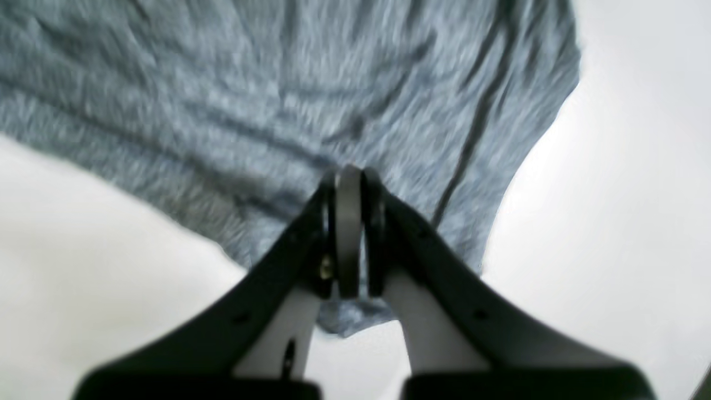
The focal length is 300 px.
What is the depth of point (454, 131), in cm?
22.2
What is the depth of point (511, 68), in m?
0.223
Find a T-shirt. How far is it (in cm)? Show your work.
Pixel: (250, 100)
Edges: (13, 136), (540, 136)
Apparent size = 540 - 13 = 527 px
Real size ≈ 34.3 cm
Depth = focal length * real size / apparent size = 300 * 34.3 / 527 = 19.5 cm
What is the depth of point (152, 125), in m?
0.183
